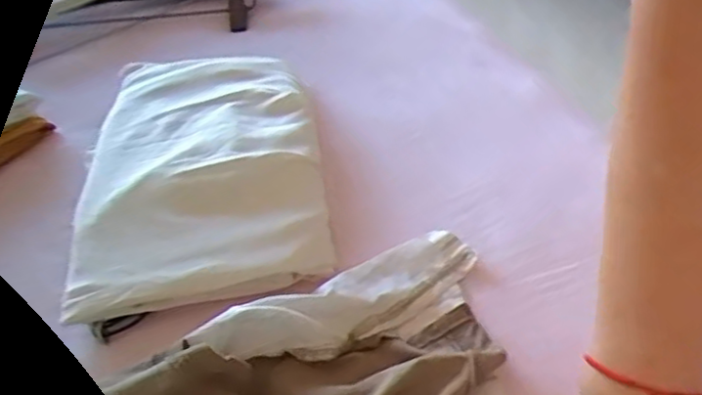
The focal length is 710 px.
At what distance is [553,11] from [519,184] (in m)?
1.29

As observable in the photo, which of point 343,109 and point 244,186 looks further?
point 343,109

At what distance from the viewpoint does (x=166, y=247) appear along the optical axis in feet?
1.48

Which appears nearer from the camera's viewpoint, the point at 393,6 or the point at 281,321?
the point at 281,321

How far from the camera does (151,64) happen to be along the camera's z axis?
63.6 centimetres

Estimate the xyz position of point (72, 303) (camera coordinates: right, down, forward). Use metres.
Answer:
(-0.170, 0.065, 0.433)

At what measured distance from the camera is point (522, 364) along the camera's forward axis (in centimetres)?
38.9

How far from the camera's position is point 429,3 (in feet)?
2.50

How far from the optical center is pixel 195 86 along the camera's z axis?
59.4 centimetres

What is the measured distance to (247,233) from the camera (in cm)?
45.5

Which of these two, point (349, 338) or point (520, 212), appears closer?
point (349, 338)

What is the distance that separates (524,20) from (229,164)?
1.36m

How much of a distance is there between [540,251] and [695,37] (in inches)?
7.64

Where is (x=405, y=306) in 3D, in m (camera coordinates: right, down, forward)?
(0.033, 0.066, 0.426)

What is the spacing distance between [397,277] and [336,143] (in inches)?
5.35

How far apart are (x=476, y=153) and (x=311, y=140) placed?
5.05 inches

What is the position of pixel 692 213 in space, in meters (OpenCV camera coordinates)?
(0.139, 0.007, 0.287)

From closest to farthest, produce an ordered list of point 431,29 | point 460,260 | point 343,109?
1. point 460,260
2. point 343,109
3. point 431,29

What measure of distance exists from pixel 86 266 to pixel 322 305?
15.4 cm

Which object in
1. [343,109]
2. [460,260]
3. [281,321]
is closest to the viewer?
[281,321]

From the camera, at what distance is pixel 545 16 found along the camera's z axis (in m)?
1.67

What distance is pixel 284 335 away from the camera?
1.339 feet

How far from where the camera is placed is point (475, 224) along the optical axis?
1.564 ft
